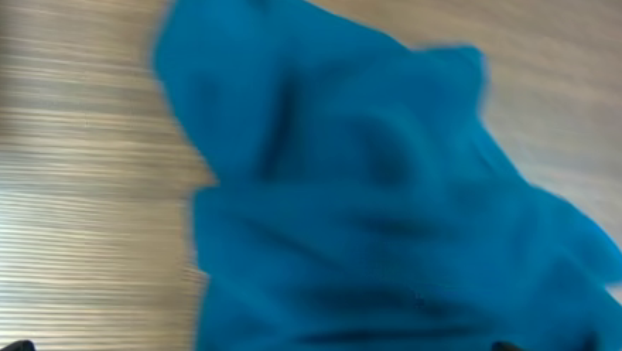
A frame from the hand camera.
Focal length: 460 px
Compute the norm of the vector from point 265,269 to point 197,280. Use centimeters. Close to 3.7 centimeters.
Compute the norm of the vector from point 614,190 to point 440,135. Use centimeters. Close to 15.4 centimeters.
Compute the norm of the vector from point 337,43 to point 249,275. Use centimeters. Close to 14.5 centimeters.
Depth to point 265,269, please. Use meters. I'd estimate 0.244 meters.
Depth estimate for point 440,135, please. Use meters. 0.297 meters.
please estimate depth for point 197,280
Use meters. Estimated at 0.228 meters.
